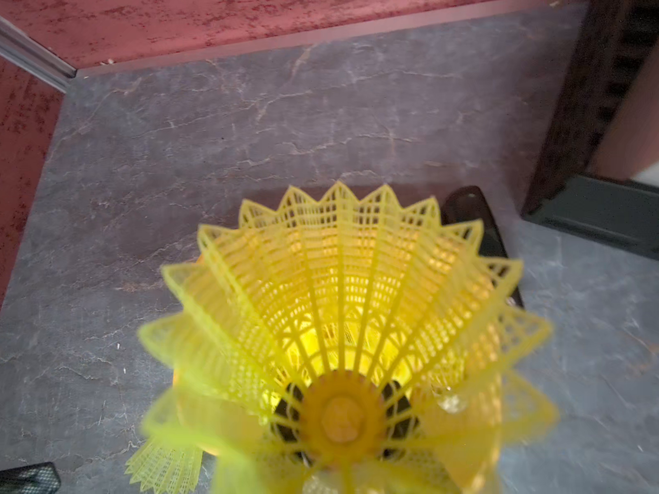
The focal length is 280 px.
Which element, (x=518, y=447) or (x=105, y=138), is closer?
(x=518, y=447)

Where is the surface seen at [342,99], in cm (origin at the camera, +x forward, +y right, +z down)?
(31.4, 1.6, -15.8)

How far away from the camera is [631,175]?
5.71 inches

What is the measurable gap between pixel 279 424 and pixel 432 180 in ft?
0.811

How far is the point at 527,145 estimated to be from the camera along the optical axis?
0.804 ft

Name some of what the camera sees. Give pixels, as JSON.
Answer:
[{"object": "shuttlecock", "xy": [337, 320]}]

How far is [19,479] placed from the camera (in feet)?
0.504

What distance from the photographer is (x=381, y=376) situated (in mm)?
83

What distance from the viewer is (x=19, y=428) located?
371 millimetres

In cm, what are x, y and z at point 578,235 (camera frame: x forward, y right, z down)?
(21.9, 20.5, -0.9)

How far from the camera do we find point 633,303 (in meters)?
0.203

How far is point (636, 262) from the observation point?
206mm

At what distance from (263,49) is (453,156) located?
27.9 centimetres

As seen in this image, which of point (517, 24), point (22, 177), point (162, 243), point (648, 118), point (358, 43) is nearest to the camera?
point (648, 118)

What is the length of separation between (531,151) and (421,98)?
115 millimetres

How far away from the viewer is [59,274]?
40.1 cm

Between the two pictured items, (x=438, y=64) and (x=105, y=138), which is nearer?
(x=438, y=64)

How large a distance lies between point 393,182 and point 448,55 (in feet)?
0.461
